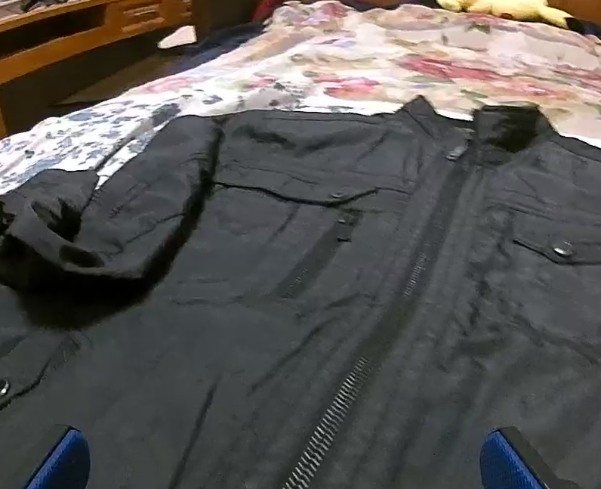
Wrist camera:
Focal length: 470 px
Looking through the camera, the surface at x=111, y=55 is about 56.1 inches away.
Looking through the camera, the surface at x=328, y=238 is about 11.8 inches away.
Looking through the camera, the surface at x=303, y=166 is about 15.5 inches away.
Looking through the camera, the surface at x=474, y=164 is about 15.3 inches away.
